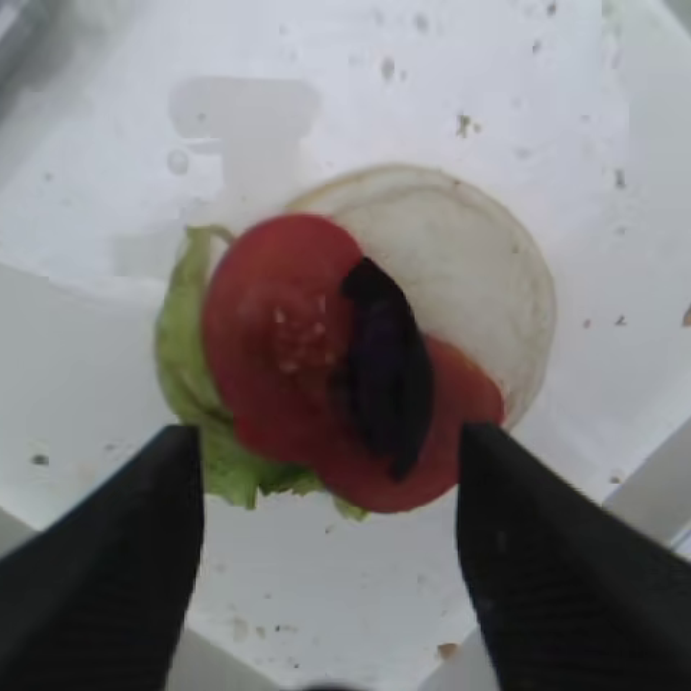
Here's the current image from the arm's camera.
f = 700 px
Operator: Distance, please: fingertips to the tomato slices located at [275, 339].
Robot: 6.1 cm
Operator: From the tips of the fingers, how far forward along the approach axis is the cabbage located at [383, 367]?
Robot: 5.1 cm
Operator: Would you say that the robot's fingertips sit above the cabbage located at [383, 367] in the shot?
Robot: no
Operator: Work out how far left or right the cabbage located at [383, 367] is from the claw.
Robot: right 1.3 cm
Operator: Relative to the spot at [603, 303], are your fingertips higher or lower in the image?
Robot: lower
